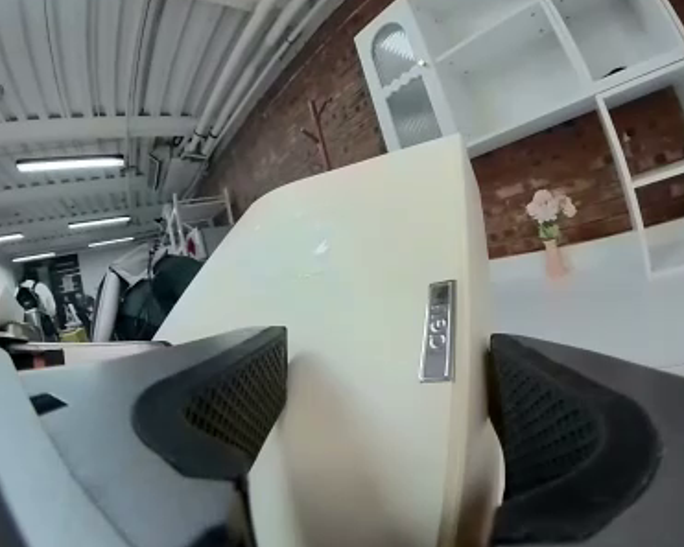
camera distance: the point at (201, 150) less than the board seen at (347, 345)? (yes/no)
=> No
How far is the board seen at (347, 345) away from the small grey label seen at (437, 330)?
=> The small grey label seen at (437, 330) lies at a distance from the board seen at (347, 345) of about 3.4 cm.
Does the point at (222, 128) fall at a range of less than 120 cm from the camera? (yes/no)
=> No
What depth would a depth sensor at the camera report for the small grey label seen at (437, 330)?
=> The small grey label seen at (437, 330) lies at roughly 9.0 cm from the camera.
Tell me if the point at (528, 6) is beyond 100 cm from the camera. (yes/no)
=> No
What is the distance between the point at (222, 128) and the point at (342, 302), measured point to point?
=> Measured point to point, the point at (222, 128) and the point at (342, 302) are 305.7 cm apart.
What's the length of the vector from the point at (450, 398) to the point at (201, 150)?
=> In the real scene, the point at (450, 398) and the point at (201, 150) are separated by 363.8 cm, point to point.
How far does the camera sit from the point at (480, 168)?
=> The depth of the point at (480, 168) is 100.5 cm.
